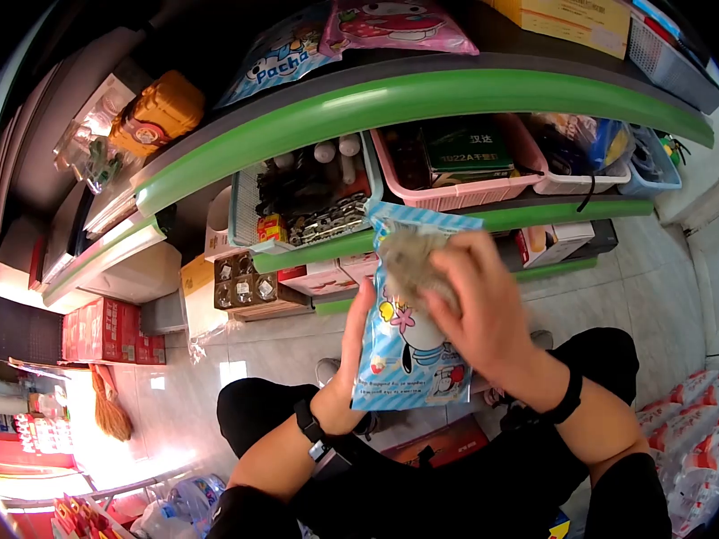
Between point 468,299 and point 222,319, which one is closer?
point 468,299

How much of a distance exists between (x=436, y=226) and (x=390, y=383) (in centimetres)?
17.7

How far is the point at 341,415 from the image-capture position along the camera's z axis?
282 mm

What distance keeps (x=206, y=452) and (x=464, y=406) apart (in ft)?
4.424

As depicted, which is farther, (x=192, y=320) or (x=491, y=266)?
(x=192, y=320)

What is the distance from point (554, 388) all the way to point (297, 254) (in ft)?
1.418

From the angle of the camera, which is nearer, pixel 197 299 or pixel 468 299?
pixel 468 299

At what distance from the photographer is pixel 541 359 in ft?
0.710

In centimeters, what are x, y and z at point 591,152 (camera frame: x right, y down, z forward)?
(36.4, -19.5, 29.3)

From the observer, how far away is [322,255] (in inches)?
18.91

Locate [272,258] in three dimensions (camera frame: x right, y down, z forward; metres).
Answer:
(-0.163, -0.023, 0.501)

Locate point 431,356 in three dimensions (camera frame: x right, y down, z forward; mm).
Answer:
(74, 88, 267)

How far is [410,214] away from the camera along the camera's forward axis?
292 mm

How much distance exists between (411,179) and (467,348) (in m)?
0.314

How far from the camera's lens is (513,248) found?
2.381 feet

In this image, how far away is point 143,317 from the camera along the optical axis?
3.495 feet

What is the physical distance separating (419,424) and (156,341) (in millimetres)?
1358

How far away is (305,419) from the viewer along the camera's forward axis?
0.282 m

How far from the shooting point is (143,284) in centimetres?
84.2

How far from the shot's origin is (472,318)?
0.219 m

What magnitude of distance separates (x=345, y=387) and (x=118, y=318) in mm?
1333
